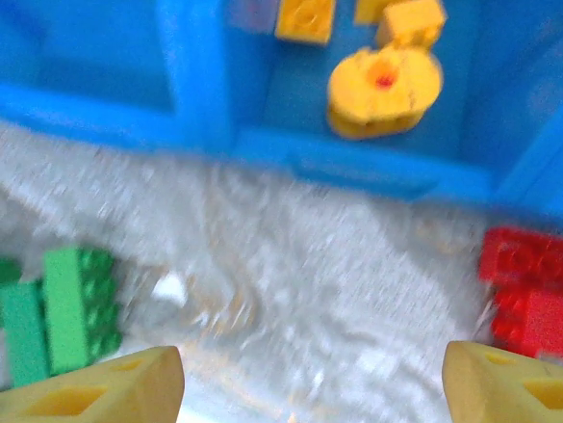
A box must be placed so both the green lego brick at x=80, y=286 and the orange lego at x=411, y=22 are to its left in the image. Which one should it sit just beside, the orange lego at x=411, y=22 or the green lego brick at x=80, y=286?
The orange lego.

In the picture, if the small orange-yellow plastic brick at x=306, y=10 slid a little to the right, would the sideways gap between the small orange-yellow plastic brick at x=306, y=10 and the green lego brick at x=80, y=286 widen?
Yes.

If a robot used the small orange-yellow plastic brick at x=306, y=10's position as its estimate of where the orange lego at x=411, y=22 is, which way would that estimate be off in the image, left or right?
Left.

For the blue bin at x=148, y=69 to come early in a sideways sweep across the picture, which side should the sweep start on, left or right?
Left.

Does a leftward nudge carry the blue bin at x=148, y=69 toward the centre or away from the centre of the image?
Away from the centre.

